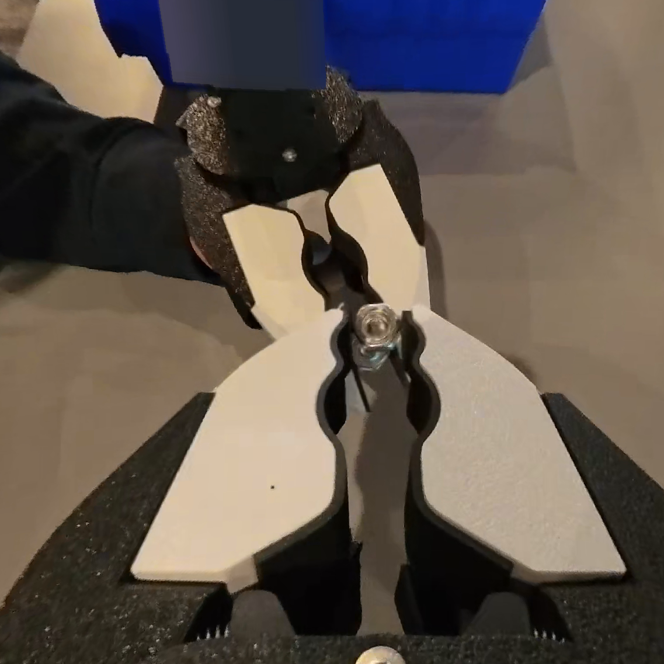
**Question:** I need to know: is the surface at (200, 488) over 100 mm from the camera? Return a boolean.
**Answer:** False

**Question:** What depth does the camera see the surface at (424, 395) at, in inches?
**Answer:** 3.7 in.

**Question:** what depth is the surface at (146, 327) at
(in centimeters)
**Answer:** 29.5 cm.

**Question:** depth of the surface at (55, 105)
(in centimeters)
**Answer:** 29.0 cm.

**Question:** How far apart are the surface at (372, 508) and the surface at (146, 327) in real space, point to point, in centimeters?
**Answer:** 17.0 cm.

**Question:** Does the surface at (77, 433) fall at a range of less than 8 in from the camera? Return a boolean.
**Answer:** False

